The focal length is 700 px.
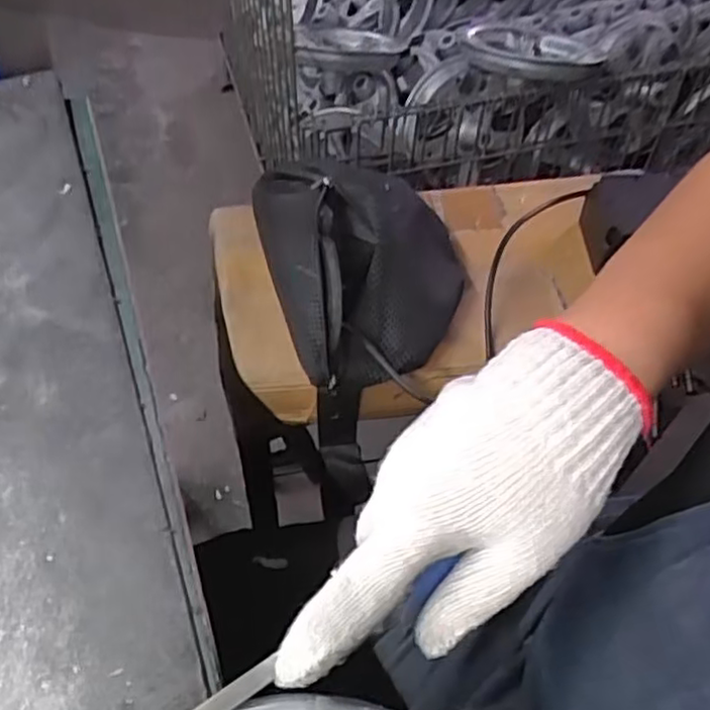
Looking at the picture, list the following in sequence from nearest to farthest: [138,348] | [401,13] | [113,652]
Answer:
[113,652], [138,348], [401,13]

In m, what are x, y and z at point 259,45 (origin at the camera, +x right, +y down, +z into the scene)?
(-0.189, -0.585, 1.420)

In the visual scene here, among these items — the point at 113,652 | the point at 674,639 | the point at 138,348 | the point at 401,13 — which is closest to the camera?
the point at 674,639

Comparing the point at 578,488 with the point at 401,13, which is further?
the point at 401,13

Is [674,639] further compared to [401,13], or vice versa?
[401,13]

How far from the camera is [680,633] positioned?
27.1 cm

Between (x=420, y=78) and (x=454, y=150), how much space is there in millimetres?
120

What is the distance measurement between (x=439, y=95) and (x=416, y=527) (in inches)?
36.37

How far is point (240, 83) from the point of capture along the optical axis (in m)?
1.512

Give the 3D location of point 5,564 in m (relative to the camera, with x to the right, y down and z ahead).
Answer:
(-0.171, 0.103, 0.325)

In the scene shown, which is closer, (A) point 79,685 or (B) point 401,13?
(A) point 79,685

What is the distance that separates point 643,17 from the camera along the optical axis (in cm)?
117.6

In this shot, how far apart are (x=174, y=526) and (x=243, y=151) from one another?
1.515 metres

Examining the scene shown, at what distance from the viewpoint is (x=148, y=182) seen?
1.571m

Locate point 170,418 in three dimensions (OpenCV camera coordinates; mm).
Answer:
(-326, 117, 1208)

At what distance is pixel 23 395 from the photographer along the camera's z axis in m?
0.387

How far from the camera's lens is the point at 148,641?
306 millimetres

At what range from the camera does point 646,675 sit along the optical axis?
28.1 cm

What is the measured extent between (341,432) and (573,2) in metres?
1.062

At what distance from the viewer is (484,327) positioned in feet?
1.900

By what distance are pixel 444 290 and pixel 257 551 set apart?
258 mm

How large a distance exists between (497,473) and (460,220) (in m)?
0.417

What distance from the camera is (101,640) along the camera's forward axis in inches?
12.02
